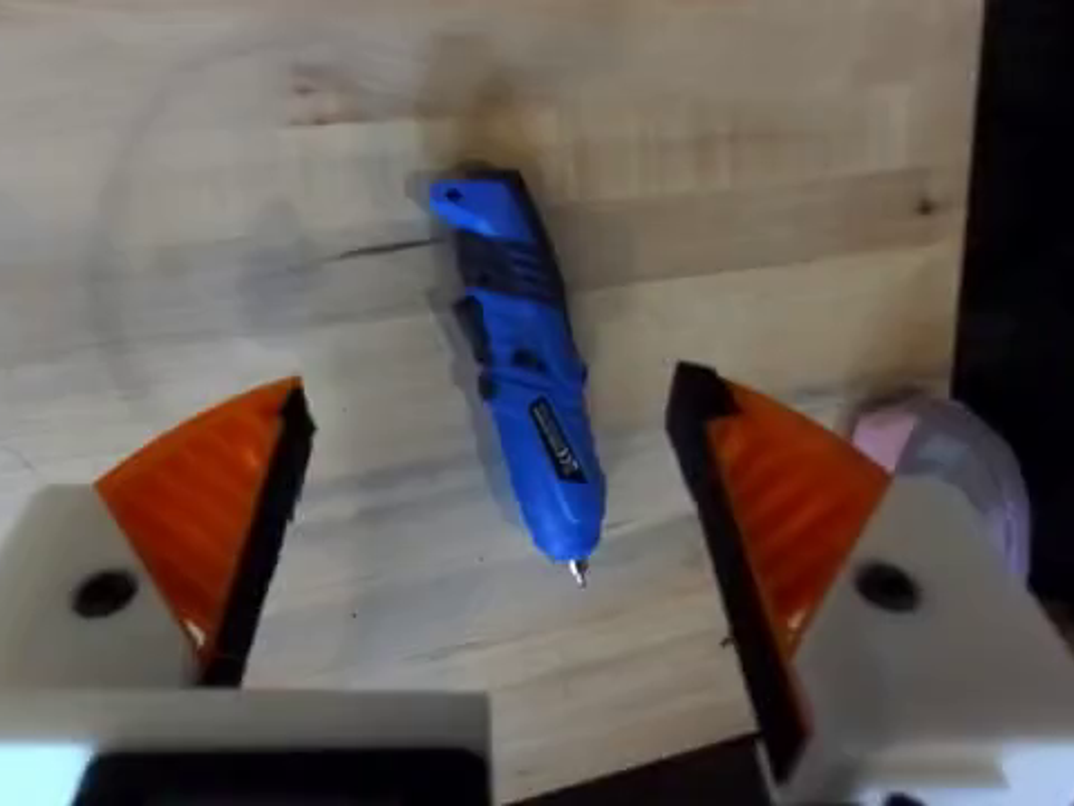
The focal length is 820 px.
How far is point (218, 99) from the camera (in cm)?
35.7
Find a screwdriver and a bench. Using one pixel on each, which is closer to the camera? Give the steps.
Screwdriver: at (513, 368), depth ≈ 38.2 cm
Bench: at (16, 182), depth ≈ 34.0 cm
Compare the depths: 34.0 < 38.2
Closer to the camera: bench
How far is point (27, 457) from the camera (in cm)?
36.1
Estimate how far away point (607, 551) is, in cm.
45.8
